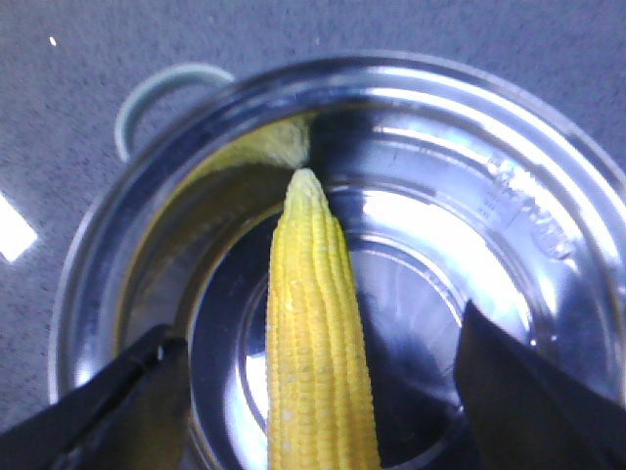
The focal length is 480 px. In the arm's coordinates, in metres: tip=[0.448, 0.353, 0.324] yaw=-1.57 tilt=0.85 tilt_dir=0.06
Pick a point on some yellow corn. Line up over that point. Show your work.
Yellow corn: pixel (308, 255)
Going straight down, the gripper lands at: (338, 410)
Gap right in the picture ≈ -0.011 m
Gap up in the picture ≈ 0.070 m
Picture right, in the arm's axes = (cos(yaw), sin(yaw)) = (cos(-1.57), sin(-1.57)) = (0.001, -1.000)
Picture up, in the arm's axes = (-sin(yaw), cos(yaw)) = (1.000, 0.001)
Move = gap right × picture right + gap up × picture up = -0.011 × (0.001, -1.000) + 0.070 × (1.000, 0.001) = (0.070, 0.011) m
New position = tip + move = (0.448, 0.353) + (0.070, 0.011) = (0.518, 0.364) m
Length of the move = √(0.070² + 0.011²) = 0.071 m
Already lined up (within 0.02 m)? 0.071 ≥ 0.02, so no
